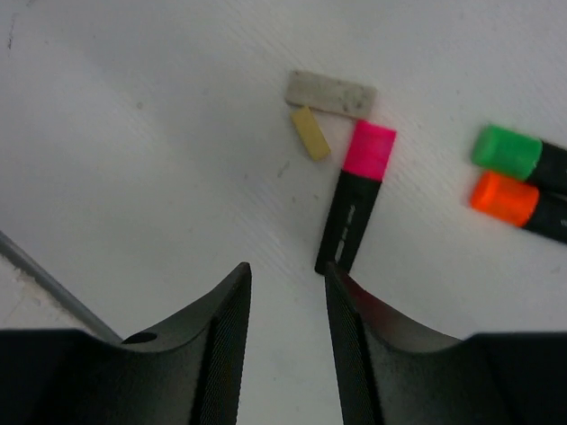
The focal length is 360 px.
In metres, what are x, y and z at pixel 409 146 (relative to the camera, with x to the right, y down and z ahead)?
(0.081, -0.042, 0.227)

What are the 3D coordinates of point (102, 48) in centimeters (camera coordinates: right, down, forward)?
(-11.9, -10.8, 23.3)

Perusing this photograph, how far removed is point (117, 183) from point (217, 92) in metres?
0.096

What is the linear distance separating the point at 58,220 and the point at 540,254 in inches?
13.44

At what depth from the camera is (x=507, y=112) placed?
0.217 metres

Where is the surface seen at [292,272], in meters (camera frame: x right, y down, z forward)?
(0.007, 0.043, 0.252)

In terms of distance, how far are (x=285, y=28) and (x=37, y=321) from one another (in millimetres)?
280

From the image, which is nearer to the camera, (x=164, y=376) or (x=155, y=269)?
(x=164, y=376)

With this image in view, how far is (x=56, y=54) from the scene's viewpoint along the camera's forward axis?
0.777ft

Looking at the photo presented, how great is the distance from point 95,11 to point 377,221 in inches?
9.01

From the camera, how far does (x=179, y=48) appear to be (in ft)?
0.750

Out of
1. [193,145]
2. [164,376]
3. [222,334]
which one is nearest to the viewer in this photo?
[164,376]

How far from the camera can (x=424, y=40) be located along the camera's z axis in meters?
0.214

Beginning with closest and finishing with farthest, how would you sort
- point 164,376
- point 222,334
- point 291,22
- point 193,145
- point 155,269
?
1. point 164,376
2. point 222,334
3. point 291,22
4. point 193,145
5. point 155,269

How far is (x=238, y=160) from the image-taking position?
0.785ft

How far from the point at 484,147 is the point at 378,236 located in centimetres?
8.5

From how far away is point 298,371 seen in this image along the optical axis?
0.878 feet

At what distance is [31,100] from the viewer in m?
0.245

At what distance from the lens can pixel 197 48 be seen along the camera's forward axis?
228mm

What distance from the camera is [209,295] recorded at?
105 millimetres

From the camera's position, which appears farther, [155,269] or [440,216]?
[155,269]

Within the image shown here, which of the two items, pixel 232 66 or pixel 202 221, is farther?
pixel 202 221

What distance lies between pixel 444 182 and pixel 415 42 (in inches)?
3.52
